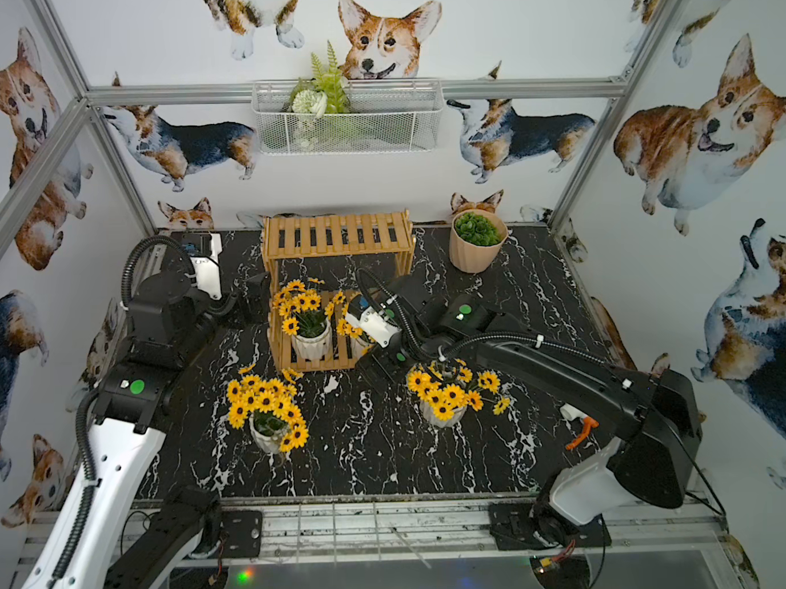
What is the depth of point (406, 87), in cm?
93.2
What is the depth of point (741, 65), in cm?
71.5
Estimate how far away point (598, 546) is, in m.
0.735
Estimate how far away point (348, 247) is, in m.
0.824
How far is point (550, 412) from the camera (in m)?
0.893
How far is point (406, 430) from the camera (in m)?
0.874
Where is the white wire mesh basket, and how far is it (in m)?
(398, 115), 0.860 m
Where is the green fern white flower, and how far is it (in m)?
(326, 92), 0.835 m
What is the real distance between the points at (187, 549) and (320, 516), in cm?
25.4
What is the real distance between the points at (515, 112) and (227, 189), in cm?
76.4
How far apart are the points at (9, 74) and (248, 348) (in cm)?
68.6
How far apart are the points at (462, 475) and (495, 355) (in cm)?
42.4
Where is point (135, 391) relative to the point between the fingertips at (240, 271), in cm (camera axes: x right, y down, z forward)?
-6.1, 12.5, -22.8
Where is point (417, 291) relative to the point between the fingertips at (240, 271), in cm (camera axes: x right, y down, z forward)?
26.9, 2.7, -8.2
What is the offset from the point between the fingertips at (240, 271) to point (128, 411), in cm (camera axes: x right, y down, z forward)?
-6.4, 14.3, -23.9
